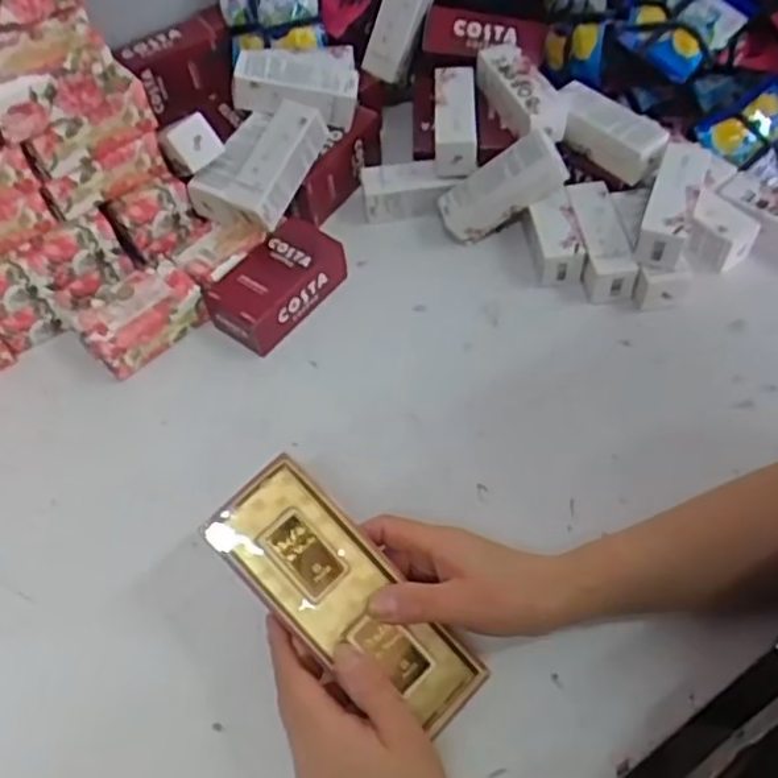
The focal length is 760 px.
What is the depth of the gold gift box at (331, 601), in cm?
42.1
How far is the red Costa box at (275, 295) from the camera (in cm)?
60.9
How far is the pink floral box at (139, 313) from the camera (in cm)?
59.9
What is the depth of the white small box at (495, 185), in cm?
62.4
